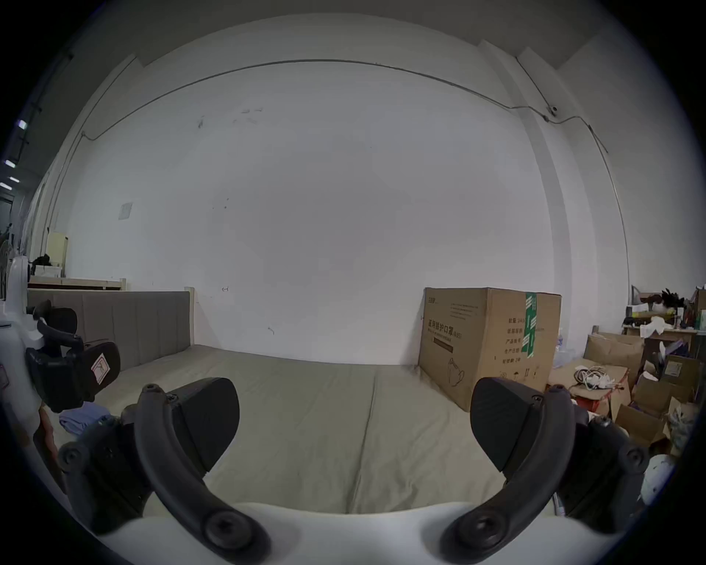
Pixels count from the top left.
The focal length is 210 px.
the surface at (x=262, y=267) z-depth: 1.20 m
camera depth of the surface at (x=241, y=371): 0.88 m
d_depth(the surface at (x=239, y=179), the surface at (x=275, y=367)): 0.18 m
point-to-point distance the surface at (x=262, y=267)–the surface at (x=275, y=367): 0.60 m
the surface at (x=374, y=167) depth: 1.27 m
the surface at (x=467, y=442) depth estimate: 0.45 m
the surface at (x=321, y=240) distance to camera: 1.23 m
